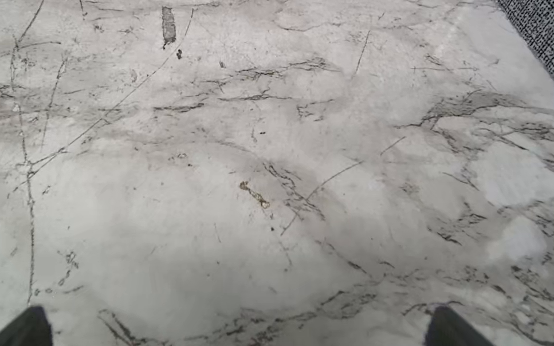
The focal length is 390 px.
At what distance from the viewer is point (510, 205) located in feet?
0.761

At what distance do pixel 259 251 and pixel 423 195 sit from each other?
98 millimetres

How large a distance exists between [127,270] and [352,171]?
0.127m

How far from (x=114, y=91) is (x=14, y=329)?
166 mm

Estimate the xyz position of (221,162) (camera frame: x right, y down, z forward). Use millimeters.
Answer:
(-32, -6, 213)

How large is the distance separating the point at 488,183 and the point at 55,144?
24.6cm

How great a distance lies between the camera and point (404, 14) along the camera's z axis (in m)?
0.318

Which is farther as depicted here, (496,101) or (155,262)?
(496,101)

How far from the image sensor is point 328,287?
0.620 ft

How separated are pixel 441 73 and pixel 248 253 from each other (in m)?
0.193

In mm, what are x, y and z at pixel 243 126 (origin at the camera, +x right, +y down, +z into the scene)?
(-21, -27, 228)

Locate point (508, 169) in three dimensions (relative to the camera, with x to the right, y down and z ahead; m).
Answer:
(0.137, -0.004, 0.246)

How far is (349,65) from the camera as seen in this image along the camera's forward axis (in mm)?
272

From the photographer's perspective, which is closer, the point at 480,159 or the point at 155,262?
the point at 155,262

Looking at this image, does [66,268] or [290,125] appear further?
[290,125]

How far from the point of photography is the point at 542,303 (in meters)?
0.205

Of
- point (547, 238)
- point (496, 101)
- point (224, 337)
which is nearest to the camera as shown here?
point (224, 337)

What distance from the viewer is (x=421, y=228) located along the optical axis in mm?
214

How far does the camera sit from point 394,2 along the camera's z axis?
0.324 metres

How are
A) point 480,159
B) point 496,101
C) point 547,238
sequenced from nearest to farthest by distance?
point 547,238 < point 480,159 < point 496,101

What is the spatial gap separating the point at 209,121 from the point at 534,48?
1.175ft

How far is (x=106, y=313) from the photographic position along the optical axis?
16.5 centimetres

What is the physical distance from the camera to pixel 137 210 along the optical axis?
189 millimetres
